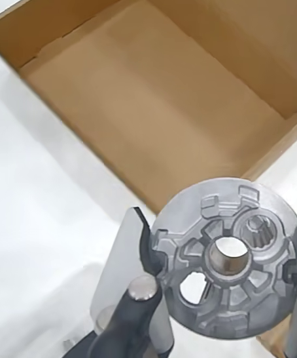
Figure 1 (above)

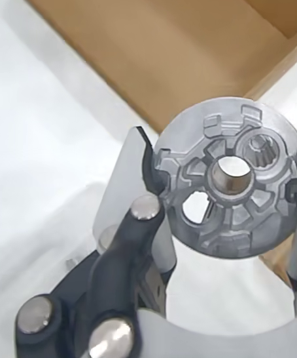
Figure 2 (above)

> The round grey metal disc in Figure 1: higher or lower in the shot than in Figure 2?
lower
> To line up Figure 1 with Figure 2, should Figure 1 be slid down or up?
up
